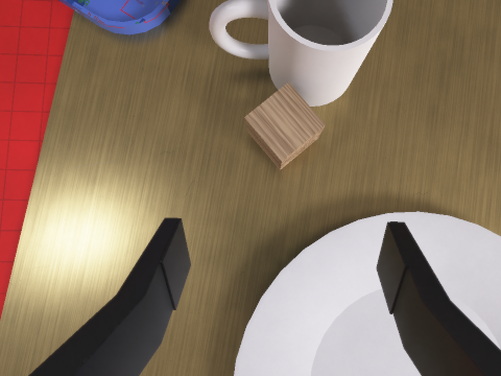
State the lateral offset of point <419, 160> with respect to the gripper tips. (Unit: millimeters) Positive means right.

102

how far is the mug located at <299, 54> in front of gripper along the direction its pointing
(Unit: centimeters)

12.2

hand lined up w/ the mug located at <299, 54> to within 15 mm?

no

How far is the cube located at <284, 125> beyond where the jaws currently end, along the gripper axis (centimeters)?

12.8

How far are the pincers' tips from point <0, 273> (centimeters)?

24.9

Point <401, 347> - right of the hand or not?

yes

